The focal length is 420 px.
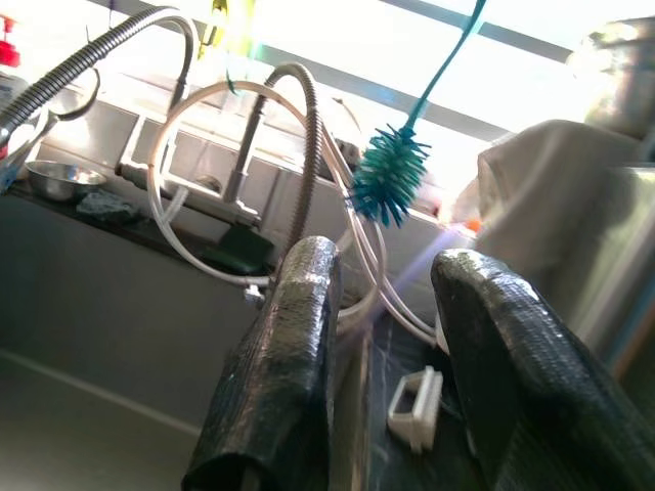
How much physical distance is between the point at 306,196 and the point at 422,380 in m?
0.184

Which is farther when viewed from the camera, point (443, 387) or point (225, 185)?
point (225, 185)

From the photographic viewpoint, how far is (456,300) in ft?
0.275

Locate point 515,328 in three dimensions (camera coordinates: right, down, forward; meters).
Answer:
(0.029, 0.014, 0.062)

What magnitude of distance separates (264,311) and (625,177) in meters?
0.311

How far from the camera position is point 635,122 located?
348 mm

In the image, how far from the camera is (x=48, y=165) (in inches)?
20.27

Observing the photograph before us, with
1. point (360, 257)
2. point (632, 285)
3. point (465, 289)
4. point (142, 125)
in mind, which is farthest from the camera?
point (142, 125)

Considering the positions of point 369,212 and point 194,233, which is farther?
point 194,233

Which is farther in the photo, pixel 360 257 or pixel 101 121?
pixel 101 121

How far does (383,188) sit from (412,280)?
0.177 meters

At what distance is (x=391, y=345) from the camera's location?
0.428 meters

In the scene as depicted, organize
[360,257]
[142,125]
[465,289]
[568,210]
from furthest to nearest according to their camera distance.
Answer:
1. [142,125]
2. [360,257]
3. [568,210]
4. [465,289]

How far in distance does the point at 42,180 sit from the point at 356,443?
1.550 ft

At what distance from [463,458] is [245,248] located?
0.328 m

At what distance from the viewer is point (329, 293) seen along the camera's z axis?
73mm

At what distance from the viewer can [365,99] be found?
0.504m

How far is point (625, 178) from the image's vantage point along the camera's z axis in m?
0.281

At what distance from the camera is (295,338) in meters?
0.060

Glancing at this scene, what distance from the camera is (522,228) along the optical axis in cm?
34.2

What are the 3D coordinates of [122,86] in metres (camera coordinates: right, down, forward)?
(-0.271, -0.203, 0.531)

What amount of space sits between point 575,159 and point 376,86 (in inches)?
10.07

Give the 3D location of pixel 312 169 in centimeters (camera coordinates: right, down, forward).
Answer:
(-1.3, -6.1, 34.6)
